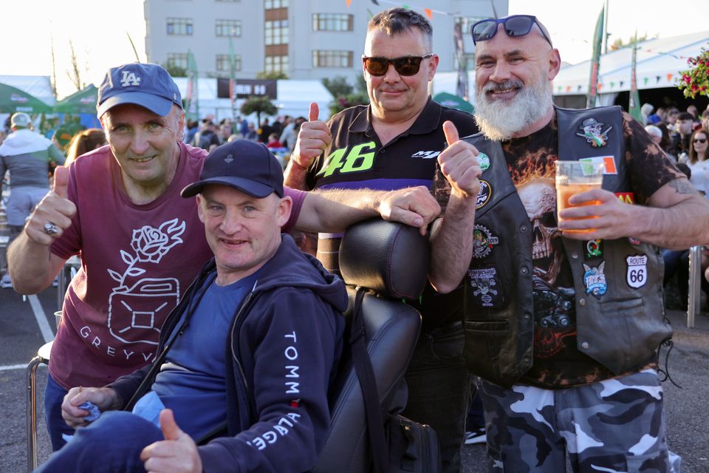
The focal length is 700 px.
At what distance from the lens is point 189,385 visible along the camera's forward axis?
2127mm

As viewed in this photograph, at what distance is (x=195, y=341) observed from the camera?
2.17m

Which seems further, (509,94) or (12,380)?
(12,380)

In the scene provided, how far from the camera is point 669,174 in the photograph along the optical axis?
2.26m

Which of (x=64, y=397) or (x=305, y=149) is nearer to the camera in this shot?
(x=64, y=397)

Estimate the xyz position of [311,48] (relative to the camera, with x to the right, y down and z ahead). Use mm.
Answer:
(-3950, -17183, 64375)

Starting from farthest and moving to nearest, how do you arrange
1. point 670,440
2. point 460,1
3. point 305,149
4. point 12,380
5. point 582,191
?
point 460,1 → point 12,380 → point 670,440 → point 305,149 → point 582,191

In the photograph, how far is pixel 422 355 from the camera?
9.53 ft

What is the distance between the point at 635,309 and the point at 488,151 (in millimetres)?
736

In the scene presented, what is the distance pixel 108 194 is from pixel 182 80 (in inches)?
1594

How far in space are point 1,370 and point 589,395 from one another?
5.10m

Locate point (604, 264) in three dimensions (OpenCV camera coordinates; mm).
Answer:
(821, 93, 2312)

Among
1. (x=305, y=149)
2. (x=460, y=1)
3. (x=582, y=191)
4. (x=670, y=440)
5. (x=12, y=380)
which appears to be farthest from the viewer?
(x=460, y=1)

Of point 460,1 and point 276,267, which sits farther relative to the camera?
point 460,1

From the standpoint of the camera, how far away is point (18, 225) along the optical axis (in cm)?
864

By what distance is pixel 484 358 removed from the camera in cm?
249

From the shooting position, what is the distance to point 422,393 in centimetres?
292

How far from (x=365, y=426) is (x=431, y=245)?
691 mm

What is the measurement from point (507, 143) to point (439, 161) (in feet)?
1.13

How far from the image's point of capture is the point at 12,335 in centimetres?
690

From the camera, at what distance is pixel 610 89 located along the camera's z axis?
17.9 metres

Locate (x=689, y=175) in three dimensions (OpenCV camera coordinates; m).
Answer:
(4.04, -0.74, 8.50)

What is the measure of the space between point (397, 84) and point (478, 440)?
2.51 m
